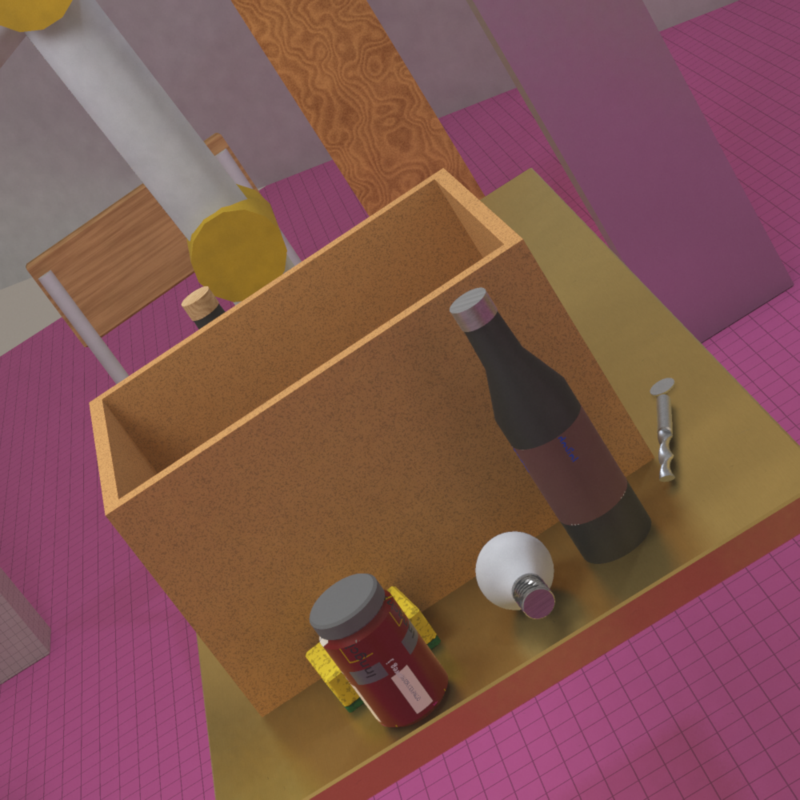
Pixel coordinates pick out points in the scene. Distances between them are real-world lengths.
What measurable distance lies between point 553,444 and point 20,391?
450.8cm

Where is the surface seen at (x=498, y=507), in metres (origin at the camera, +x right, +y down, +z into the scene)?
(0.078, 0.086, 1.406)

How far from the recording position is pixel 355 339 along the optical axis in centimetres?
159.7

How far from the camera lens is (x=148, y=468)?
5.149ft

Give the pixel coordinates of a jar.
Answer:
(378,650)

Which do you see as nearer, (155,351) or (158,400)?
(158,400)

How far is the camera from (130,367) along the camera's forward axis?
519.2 cm

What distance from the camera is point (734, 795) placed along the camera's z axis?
2348 mm

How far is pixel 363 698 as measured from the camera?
1.29m

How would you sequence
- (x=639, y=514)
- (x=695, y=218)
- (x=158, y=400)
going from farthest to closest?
(x=695, y=218)
(x=158, y=400)
(x=639, y=514)

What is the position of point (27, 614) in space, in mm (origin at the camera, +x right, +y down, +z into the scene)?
(-820, 473, 3883)

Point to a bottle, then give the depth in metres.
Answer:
(554,438), 1.284 metres

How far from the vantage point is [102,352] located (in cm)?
318.5

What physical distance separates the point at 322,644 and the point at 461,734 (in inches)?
4.84

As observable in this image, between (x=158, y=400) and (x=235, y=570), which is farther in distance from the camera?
(x=158, y=400)

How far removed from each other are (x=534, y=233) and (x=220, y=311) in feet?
1.52

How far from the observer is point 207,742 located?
3203 mm

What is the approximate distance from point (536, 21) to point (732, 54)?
1.61m

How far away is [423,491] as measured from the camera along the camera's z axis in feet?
4.55
